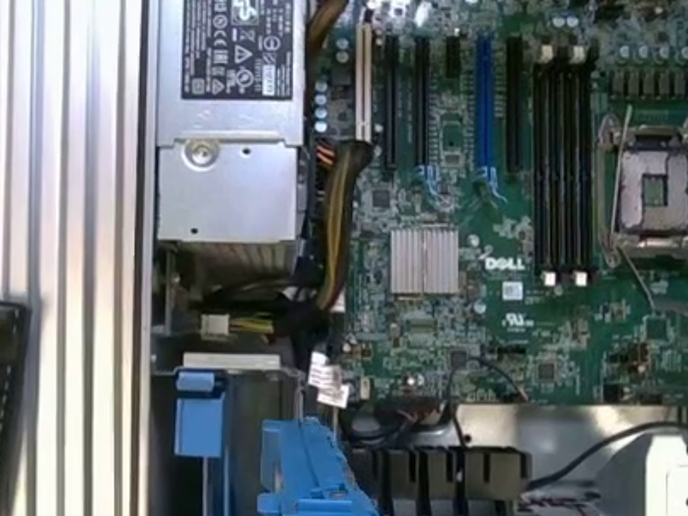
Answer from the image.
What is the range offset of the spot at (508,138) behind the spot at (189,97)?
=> 0.161 m
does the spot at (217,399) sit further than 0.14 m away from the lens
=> Yes
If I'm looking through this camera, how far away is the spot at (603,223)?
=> 0.462 m
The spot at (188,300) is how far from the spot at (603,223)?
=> 0.280 m
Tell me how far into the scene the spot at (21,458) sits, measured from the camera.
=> 0.431 m
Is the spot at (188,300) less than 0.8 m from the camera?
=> Yes
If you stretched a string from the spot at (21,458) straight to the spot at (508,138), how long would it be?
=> 0.394 m
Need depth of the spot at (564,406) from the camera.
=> 0.459 m
